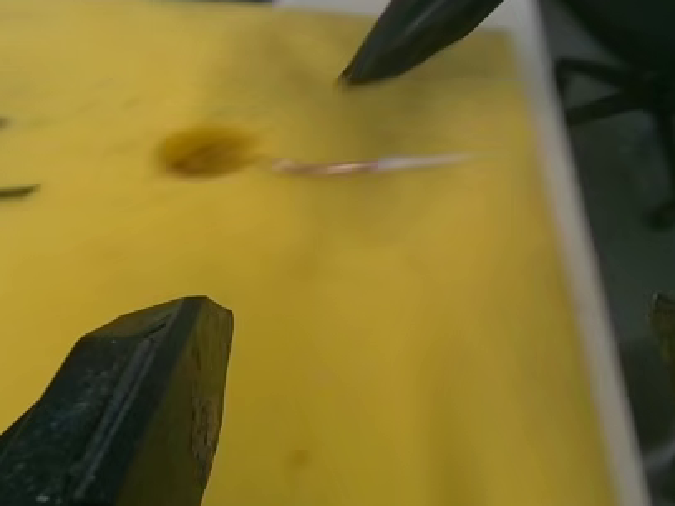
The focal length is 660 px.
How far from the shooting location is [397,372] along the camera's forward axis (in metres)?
0.215

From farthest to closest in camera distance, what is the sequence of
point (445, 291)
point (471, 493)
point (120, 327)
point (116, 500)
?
point (445, 291)
point (471, 493)
point (120, 327)
point (116, 500)

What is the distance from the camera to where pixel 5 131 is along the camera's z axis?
0.301m

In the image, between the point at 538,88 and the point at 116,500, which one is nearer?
the point at 116,500

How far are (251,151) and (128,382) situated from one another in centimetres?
23.3

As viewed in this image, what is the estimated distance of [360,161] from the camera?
0.959ft

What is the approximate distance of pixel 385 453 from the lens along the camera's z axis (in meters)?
0.193

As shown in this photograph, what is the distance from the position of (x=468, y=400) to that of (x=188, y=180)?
0.488ft

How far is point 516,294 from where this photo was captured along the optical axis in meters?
0.241

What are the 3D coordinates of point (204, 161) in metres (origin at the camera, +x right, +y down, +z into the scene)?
(-0.057, -0.039, 0.288)

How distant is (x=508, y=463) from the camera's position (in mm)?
192

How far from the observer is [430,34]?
0.199 m

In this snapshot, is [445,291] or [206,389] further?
[445,291]

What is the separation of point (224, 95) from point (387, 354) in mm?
172

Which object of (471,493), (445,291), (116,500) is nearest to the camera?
(116,500)

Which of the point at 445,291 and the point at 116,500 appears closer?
the point at 116,500

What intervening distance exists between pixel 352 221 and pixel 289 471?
0.359 feet

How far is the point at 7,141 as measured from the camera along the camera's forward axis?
296 mm

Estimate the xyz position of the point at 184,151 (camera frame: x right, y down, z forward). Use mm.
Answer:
(-67, -44, 293)

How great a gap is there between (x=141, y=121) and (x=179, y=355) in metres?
0.255

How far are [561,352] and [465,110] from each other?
0.492 feet

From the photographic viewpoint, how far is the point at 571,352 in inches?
8.76

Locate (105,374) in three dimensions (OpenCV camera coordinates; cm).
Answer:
(-2.4, 1.3, 7.0)
